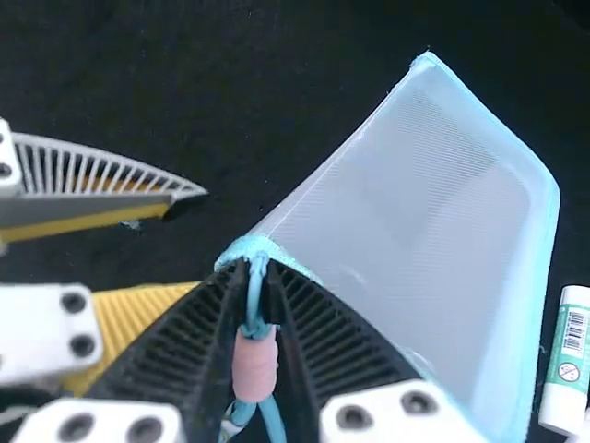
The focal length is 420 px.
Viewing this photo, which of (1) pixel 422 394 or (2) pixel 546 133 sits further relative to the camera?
(2) pixel 546 133

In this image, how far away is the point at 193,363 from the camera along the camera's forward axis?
0.087 meters

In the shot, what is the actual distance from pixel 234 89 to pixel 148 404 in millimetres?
237

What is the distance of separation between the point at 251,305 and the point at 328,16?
0.863ft

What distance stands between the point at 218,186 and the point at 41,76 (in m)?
0.136

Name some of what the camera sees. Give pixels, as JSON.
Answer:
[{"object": "zipper cord", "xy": [255, 310]}]

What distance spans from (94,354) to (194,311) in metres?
0.024

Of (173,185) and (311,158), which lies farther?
(311,158)

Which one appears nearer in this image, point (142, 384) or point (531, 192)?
point (142, 384)

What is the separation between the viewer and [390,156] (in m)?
0.261

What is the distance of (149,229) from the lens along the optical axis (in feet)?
0.781

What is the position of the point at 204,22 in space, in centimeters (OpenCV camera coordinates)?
(-6.1, -13.8, 29.8)

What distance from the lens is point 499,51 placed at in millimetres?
320

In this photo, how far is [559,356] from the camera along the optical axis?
0.776 ft

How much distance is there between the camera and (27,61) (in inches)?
10.57

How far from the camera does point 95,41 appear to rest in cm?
28.1

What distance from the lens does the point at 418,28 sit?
319 millimetres

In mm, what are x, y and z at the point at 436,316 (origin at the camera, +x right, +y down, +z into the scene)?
(79, 53, 226)
